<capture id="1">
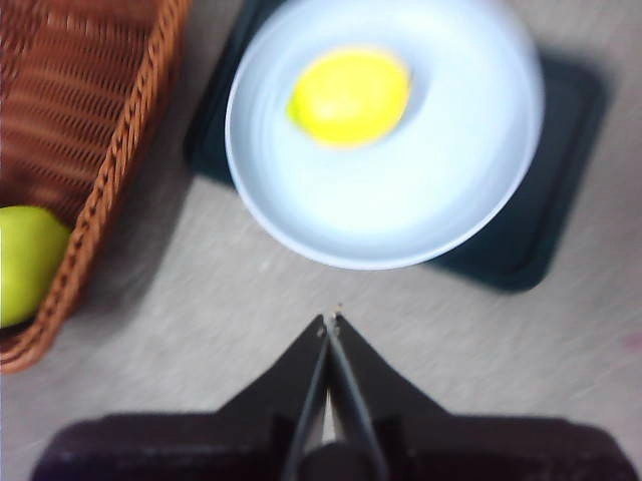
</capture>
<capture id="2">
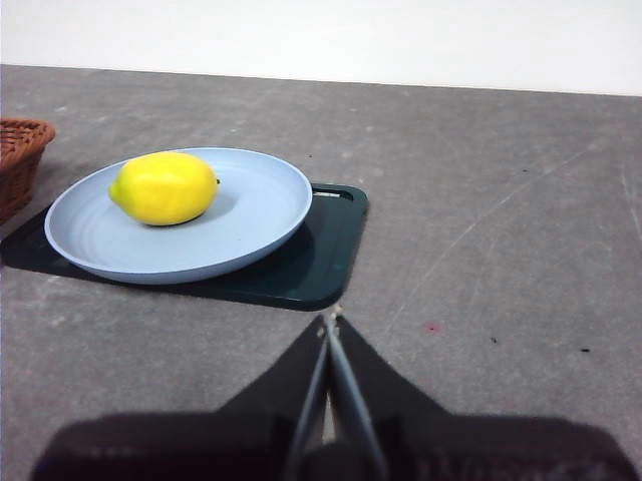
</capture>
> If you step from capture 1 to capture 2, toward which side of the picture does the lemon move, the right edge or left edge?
Left edge.
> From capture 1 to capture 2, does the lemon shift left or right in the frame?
Left.
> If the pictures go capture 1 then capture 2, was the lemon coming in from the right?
Yes.
